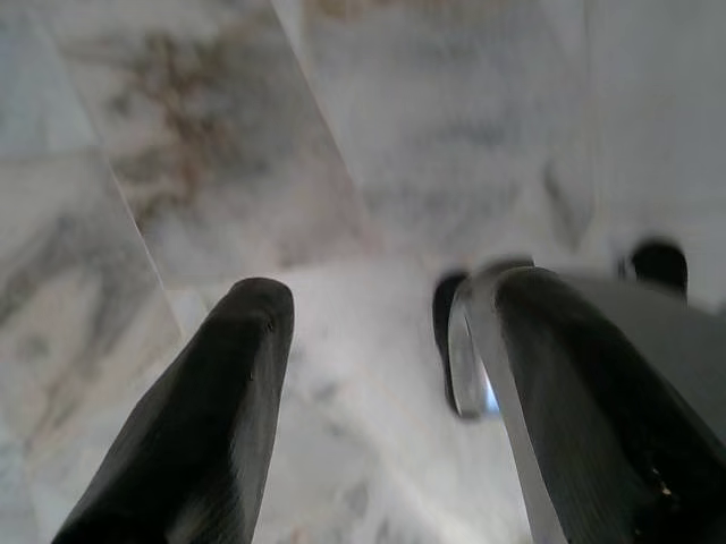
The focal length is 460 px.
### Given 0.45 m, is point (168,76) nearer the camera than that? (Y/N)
N.

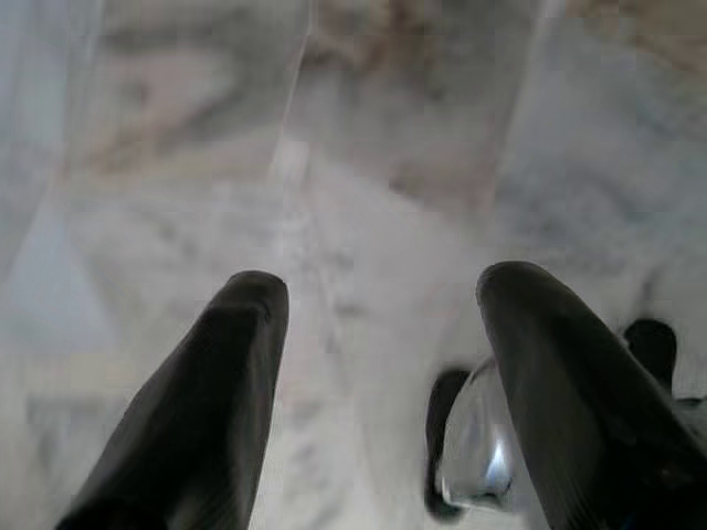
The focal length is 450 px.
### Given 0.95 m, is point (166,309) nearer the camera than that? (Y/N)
Y.

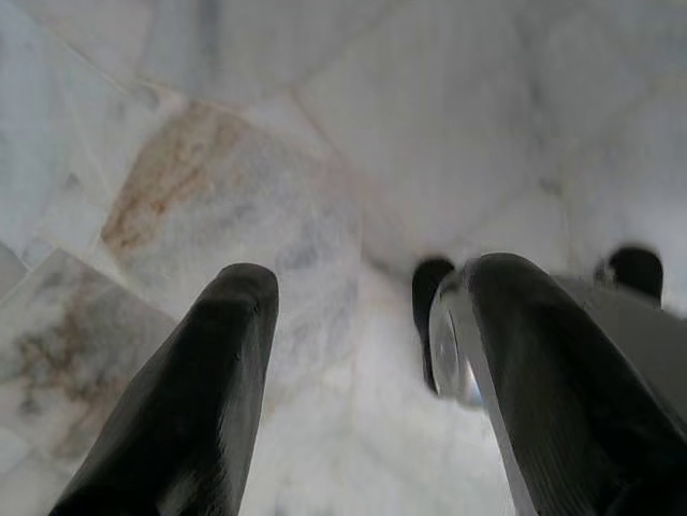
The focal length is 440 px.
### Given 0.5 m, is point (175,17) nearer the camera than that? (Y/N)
N.

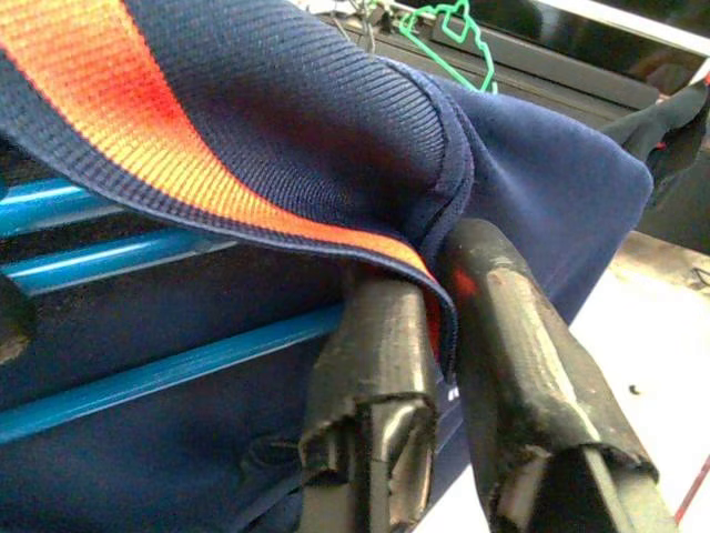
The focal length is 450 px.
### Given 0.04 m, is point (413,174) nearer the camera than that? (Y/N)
N.

